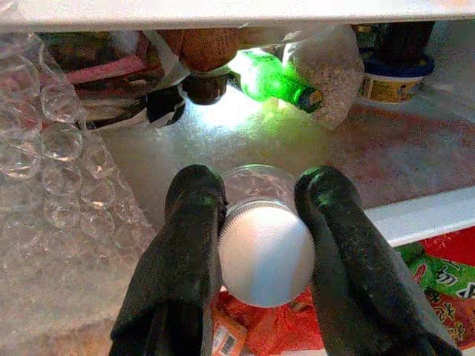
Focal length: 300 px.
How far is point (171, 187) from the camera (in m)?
0.091
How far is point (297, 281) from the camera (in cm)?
7.8
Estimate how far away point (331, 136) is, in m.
0.345
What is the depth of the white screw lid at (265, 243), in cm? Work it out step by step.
Physical size ≈ 2.7 cm
Endpoints: (259, 200), (275, 306)
Size in pixels = √((275 − 259)² + (306 − 200)²) = 107 px
Depth = focal length × physical size / size in pixels = 300 × 2.7 / 107 = 7.6 cm
